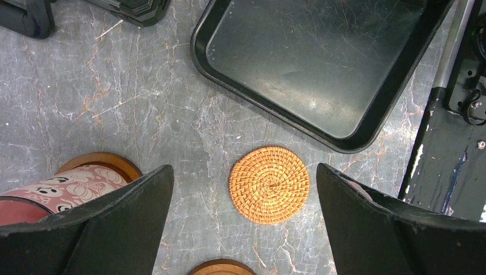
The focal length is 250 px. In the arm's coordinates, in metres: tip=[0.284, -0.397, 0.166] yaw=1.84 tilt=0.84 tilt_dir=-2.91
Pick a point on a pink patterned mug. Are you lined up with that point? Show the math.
Pink patterned mug: pixel (63, 189)
Going straight down, the gripper lands at: (238, 148)
Offset right in the image ≈ -0.142 m
Offset up in the image ≈ -0.023 m
Image right, in the arm's axes = (cos(yaw), sin(yaw)) = (cos(1.84), sin(1.84)) = (-0.266, 0.964)
Image up, in the arm's axes = (-sin(yaw), cos(yaw)) = (-0.964, -0.266)
Move = offset right × image right + offset up × image up = -0.142 × (-0.266, 0.964) + (-0.023) × (-0.964, -0.266) = (0.060, -0.131) m
New position = tip + move = (0.284, -0.397) + (0.060, -0.131) = (0.344, -0.528) m
Distance to move = √(0.060² + (-0.131)²) = 0.144 m
Lined up (within 0.02 m)? 0.144 ≥ 0.02, so no
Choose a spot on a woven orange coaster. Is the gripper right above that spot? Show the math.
Woven orange coaster: pixel (269, 184)
Going straight down, the gripper lands at: (238, 148)
Offset right in the image ≈ 0.037 m
Offset up in the image ≈ -0.044 m
Image right, in the arm's axes = (cos(yaw), sin(yaw)) = (cos(1.84), sin(1.84)) = (-0.266, 0.964)
Image up, in the arm's axes = (-sin(yaw), cos(yaw)) = (-0.964, -0.266)
Move = offset right × image right + offset up × image up = 0.037 × (-0.266, 0.964) + (-0.044) × (-0.964, -0.266) = (0.033, 0.047) m
New position = tip + move = (0.284, -0.397) + (0.033, 0.047) = (0.317, -0.350) m
Distance to move = √(0.033² + 0.047²) = 0.057 m
Lined up (within 0.02 m)? 0.057 ≥ 0.02, so no
